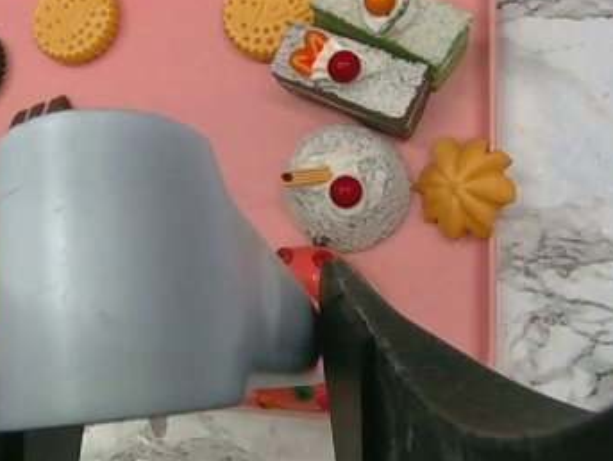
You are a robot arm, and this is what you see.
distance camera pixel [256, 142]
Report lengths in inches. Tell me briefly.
The range from the camera to pixel [256, 142] is 13.1 in.
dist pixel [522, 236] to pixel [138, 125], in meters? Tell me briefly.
The distance of pixel [522, 236] from pixel [138, 125] is about 0.253 m.
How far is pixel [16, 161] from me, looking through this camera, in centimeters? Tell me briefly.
The camera sees pixel [16, 161] at a depth of 8.1 cm.
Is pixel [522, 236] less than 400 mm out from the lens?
yes
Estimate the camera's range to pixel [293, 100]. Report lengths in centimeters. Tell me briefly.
Pixel [293, 100] is at a depth of 33.3 cm.
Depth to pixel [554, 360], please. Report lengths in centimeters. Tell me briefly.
Pixel [554, 360] is at a depth of 30.1 cm.
